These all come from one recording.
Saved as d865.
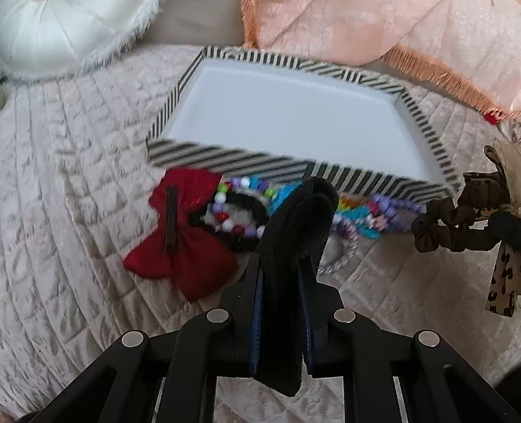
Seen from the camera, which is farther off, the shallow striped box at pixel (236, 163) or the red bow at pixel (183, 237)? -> the shallow striped box
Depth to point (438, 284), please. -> 20.9 cm
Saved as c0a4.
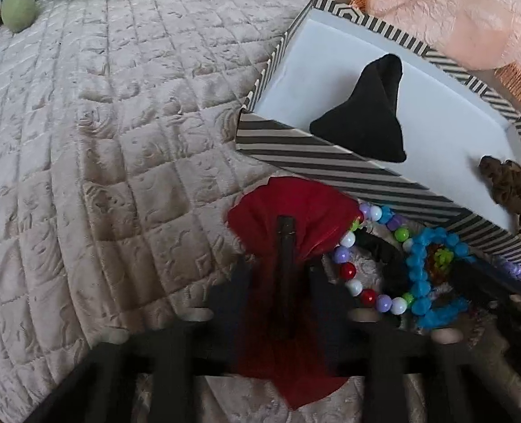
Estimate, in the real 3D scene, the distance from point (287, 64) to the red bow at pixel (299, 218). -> 15.6 cm
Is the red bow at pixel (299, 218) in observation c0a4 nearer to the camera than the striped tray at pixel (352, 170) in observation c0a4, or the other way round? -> the red bow
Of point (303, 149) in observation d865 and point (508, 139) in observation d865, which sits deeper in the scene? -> point (508, 139) in observation d865
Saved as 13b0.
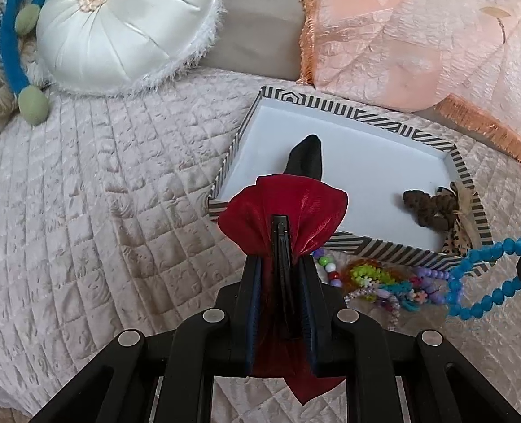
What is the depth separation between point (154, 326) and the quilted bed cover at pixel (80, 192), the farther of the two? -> 7.2 cm
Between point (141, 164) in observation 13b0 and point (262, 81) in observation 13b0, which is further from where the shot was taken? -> point (262, 81) in observation 13b0
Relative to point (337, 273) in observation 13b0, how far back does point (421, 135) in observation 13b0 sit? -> 12.2 cm
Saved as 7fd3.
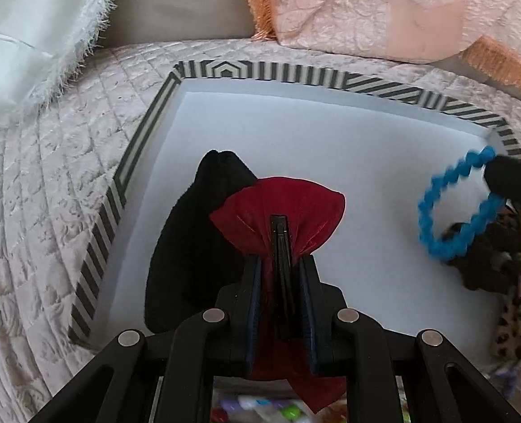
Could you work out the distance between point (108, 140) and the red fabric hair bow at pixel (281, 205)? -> 18.3 cm
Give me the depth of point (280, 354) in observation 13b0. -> 10.3 cm
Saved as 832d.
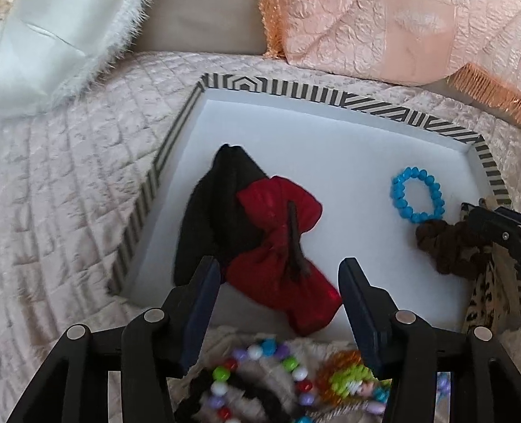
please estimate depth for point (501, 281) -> 15.5 cm
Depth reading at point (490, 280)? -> 16.1 cm
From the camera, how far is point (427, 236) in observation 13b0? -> 28.7 cm
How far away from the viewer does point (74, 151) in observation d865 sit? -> 25.1 cm
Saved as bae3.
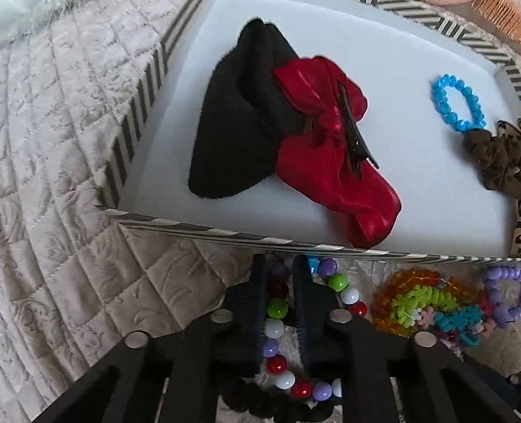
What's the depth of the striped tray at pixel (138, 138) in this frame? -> 12.9 cm
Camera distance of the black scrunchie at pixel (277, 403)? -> 10.5 cm
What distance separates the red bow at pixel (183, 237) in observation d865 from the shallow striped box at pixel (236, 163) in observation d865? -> 8.7 cm
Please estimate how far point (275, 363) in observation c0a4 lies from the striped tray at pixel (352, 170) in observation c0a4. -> 10.5 cm
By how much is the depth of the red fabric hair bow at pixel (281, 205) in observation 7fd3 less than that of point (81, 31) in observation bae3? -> 5.3 cm
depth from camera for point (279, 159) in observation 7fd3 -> 19.8 cm
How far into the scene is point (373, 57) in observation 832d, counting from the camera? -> 31.6 cm
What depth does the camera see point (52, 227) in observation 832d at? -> 19.7 cm
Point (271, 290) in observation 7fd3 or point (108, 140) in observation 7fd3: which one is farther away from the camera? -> point (108, 140) in observation 7fd3
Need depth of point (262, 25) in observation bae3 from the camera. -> 13.0 cm
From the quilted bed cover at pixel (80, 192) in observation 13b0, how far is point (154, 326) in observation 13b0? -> 18.1 cm
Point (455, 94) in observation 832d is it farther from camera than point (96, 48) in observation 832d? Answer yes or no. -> yes
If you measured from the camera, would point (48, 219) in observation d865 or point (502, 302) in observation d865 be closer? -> point (502, 302) in observation d865
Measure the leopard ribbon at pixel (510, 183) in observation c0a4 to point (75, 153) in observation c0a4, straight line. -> 35.6 cm
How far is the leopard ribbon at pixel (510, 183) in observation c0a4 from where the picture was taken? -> 18.2 cm
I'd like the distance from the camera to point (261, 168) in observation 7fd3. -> 19.3 cm
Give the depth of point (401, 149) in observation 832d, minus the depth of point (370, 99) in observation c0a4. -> 12.0 cm
